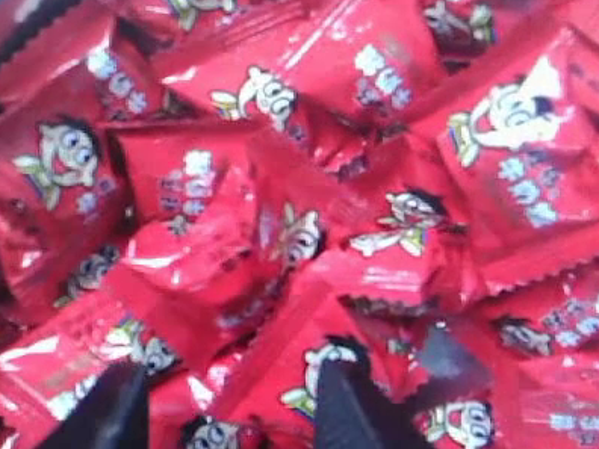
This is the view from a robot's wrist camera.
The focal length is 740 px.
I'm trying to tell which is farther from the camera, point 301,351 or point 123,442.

point 301,351

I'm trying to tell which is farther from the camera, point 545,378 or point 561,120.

point 545,378

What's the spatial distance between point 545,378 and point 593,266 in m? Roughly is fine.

roughly 0.02 meters

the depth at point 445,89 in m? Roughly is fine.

roughly 0.13 meters

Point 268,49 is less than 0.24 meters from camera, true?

yes

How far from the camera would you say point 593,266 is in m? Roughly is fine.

roughly 0.15 meters

